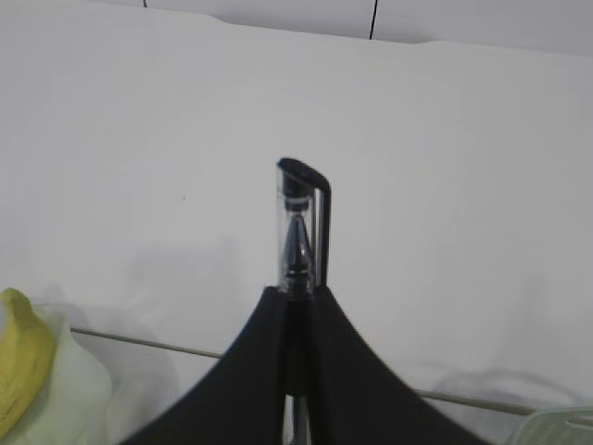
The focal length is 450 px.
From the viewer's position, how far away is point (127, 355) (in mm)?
376

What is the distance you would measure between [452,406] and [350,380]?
32.8 centimetres

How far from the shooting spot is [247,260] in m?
0.447

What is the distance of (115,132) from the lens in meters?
0.584

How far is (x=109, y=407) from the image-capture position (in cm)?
34.7

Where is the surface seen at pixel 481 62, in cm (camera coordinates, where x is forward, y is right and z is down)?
(71.1, 28.4, -22.1)

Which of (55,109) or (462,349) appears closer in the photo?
(462,349)

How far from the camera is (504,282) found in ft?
1.432

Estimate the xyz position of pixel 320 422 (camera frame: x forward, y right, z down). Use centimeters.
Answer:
(8.2, 0.4, 3.9)

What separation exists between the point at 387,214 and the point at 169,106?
0.338 metres

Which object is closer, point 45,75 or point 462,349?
point 462,349

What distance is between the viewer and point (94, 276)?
1.414 feet

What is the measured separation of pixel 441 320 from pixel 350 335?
0.346m

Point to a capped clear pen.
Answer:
(303, 227)

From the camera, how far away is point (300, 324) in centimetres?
10.8

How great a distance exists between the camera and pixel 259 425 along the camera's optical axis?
6.3 cm

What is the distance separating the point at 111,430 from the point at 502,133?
0.541 m

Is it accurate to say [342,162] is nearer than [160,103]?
Yes
